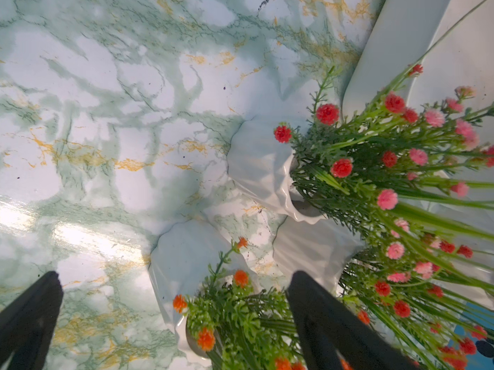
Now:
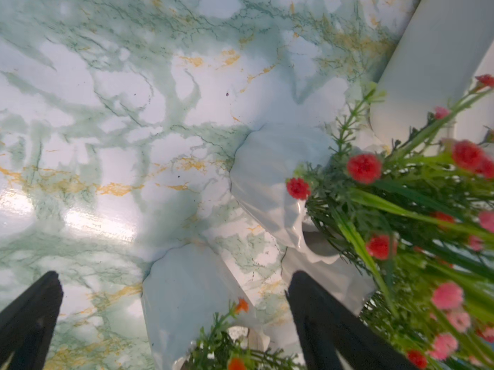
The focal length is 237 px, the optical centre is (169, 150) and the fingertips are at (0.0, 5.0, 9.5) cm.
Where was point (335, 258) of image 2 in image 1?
[318, 218]
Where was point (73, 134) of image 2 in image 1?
[98, 114]
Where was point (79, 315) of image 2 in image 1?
[93, 283]
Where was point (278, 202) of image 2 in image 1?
[268, 170]
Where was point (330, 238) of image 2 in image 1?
[312, 200]
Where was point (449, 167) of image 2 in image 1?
[389, 116]
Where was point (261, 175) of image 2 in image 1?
[254, 152]
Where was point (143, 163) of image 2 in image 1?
[154, 143]
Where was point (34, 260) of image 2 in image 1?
[57, 226]
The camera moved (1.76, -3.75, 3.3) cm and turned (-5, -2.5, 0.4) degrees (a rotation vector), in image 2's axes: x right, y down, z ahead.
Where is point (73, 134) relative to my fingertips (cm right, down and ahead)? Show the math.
In image 1: (98, 114)
Lens distortion: small
With the camera's turn undone = (98, 114) rotated by (5, 2.5, -0.4) degrees = (108, 94)
Parallax in y = 94 − 134 = -40 px
Pixels from centre = 94 − 150 = -56 px
Depth = (focal length × move down − pixels from centre × move ahead) / parallax = (237 × (-3.75) − (-56) × 3.3) / (-40) = (-888.75 − (-184.8)) / (-40) = -703.95 / (-40) = 17.6 cm
Right of the camera = (x − centre x) × depth / focal length = (73 − 169) × 17.6 / 237 = -7.1 cm
Down from the camera = (y − centre y) × depth / focal length = (134 − 150) × 17.6 / 237 = -1.2 cm
Offset = (right, down, depth) − fingertips = (-7.1, -1.2, 17.6) − (0.0, 5.0, 9.5) = (-7.1, -6.2, 8.1) cm
Between the fingers? no
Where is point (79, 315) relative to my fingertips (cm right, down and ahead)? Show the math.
In image 1: (93, 283)
Lens distortion: small
With the camera's turn undone = (93, 283) rotated by (5, 2.5, -0.4) degrees = (108, 256)
Parallax in y = 256 − 315 = -59 px
Pixels from centre = 256 − 150 = 106 px
Depth = (focal length × move down − pixels from centre × move ahead) / parallax = (237 × (-3.75) − 106 × 3.3) / (-59) = (-888.75 − 349.8) / (-59) = -1238.55 / (-59) = 21.0 cm
Right of the camera ≈ -8.0 cm
Down from the camera ≈ 13.8 cm
Offset = (right, down, depth) − fingertips = (-8.0, 13.8, 21.0) − (0.0, 5.0, 9.5) = (-8.0, 8.8, 11.5) cm
Between the fingers? no
